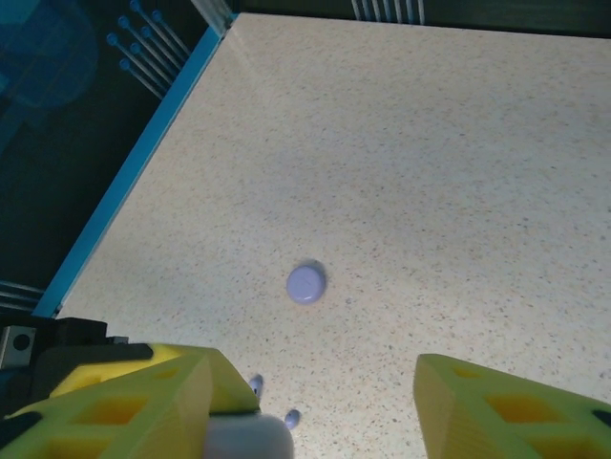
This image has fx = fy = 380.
does point x=259, y=316 sit further than 120 cm away from the lens
A) Yes
B) No
-> B)
how far between the speckled beige tabletop at x=430, y=143 and the lilac round flat case at x=306, y=283
A) 88.1 cm
B) 24.2 cm
C) 57.3 cm
D) 37.2 cm
-> B)
Next: the lilac round flat case at x=306, y=283 or point x=26, y=72, which is closer to the camera?
A) the lilac round flat case at x=306, y=283
B) point x=26, y=72
-> A)
Compare the depth of the speckled beige tabletop at x=430, y=143 and point x=203, y=434. Which is farther?
A) the speckled beige tabletop at x=430, y=143
B) point x=203, y=434
-> A)
